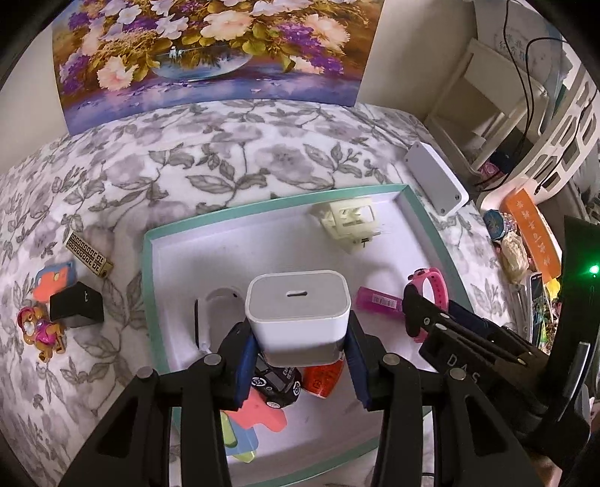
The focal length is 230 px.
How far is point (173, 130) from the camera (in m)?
0.261
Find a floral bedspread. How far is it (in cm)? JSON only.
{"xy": [113, 181], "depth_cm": 20.9}
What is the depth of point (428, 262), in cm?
23.9
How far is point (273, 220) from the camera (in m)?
0.222
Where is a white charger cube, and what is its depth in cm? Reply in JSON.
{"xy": [296, 313], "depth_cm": 8.8}
